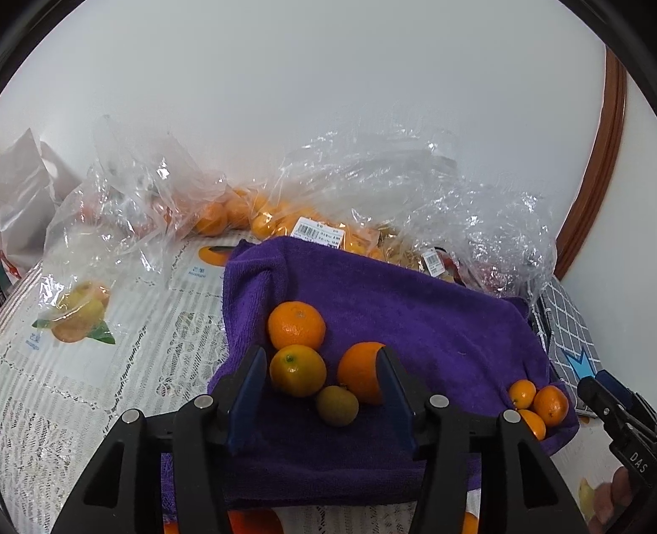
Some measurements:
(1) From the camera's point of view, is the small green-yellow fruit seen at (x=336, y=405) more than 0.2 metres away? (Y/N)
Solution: N
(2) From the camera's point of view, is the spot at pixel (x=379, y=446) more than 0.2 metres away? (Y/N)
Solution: N
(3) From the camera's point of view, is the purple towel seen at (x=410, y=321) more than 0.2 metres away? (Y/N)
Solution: Y
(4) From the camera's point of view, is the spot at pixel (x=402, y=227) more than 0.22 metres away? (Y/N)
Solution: Y
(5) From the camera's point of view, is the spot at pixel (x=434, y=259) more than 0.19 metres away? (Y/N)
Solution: Y
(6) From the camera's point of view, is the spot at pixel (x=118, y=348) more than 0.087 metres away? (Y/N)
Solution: Y
